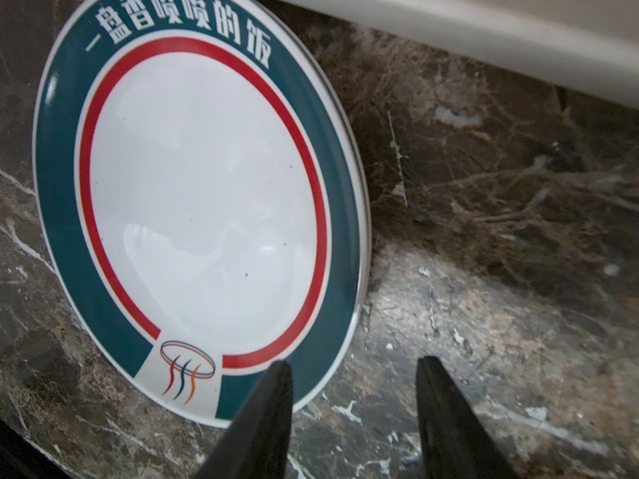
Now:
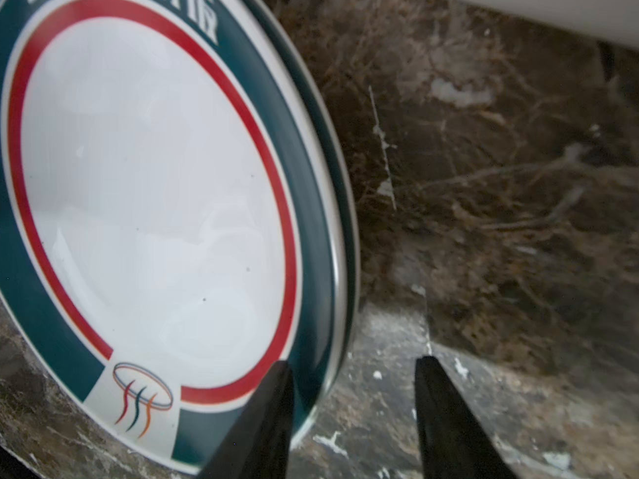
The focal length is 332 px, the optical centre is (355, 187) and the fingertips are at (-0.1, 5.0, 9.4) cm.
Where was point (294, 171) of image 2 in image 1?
[327, 166]
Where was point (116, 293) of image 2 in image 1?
[167, 279]
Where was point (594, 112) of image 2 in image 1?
[554, 132]
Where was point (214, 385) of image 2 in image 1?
[253, 351]
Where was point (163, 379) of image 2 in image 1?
[206, 352]
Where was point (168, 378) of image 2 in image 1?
[211, 351]
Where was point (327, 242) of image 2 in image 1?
[353, 224]
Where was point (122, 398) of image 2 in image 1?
[169, 371]
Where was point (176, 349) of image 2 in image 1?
[218, 325]
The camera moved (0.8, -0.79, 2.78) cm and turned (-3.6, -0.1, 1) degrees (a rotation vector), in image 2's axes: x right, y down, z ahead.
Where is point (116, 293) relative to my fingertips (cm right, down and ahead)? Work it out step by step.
In image 1: (167, 279)
Lens distortion: small
Without the rotation = (167, 279) rotated by (3.6, 0.1, -1) degrees = (172, 260)
Shift in x = 172 - 116 = 56 px
Pixels from centre = 172 - 355 = -183 px
Depth = (focal length × move right - pixels from centre × move ahead) / shift = (332 × 0.8 - (-183) × 2.78) / 56 = (265.6 - (-508.74)) / 56 = 774.34 / 56 = 13.8 cm
Right of the camera ≈ -10.0 cm
Down from the camera ≈ 4.1 cm
Offset = (right, down, depth) - fingertips = (-10.0, 4.1, 13.8) - (-0.1, 5.0, 9.4) = (-9.9, -0.9, 4.4) cm
Would the fingertips close on that exact spot? no
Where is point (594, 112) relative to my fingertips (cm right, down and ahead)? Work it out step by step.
In image 1: (554, 132)
Lens distortion: small
Without the rotation = (554, 132) rotated by (3.6, 0.1, -1) degrees = (556, 107)
Shift in x = 556 - 594 = -38 px
Pixels from centre = 556 - 355 = 201 px
Depth = (focal length × move right - pixels from centre × move ahead) / shift = (332 × 0.8 - 201 × 2.78) / (-38) = (265.6 - 558.78) / (-38) = -293.18 / (-38) = 7.7 cm
Right of the camera = (x - centre x) × depth / focal length = (594 - 355) × 7.7 / 332 = 5.5 cm
Down from the camera = (y - centre y) × depth / focal length = (112 - 187) × 7.7 / 332 = -1.7 cm
Offset = (right, down, depth) - fingertips = (5.5, -1.7, 7.7) - (-0.1, 5.0, 9.4) = (5.6, -6.7, -1.7) cm
Would the fingertips close on that exact spot? no
